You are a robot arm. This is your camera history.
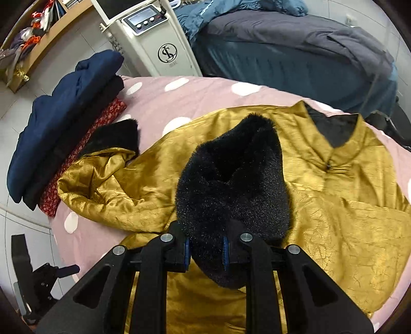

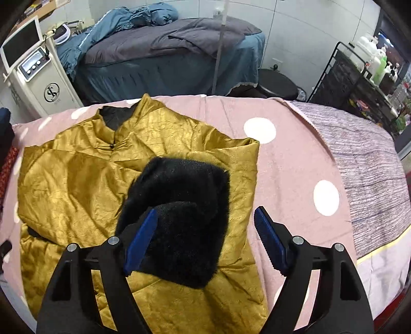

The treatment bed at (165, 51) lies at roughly 56.9 cm from the camera.
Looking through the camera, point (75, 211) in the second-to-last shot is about 19.5 cm away.
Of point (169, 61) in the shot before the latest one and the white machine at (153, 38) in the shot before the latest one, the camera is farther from point (169, 61) in the shot before the latest one.
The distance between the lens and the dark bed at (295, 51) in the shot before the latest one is 50.3 cm.
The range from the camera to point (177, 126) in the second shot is 25.9 cm.
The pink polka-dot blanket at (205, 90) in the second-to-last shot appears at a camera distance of 38.0 cm.
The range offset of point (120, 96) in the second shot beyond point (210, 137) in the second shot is 78.4 cm.
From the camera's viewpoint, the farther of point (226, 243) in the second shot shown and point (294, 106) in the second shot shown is point (294, 106) in the second shot shown.
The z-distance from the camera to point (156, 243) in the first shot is 6.9 cm.
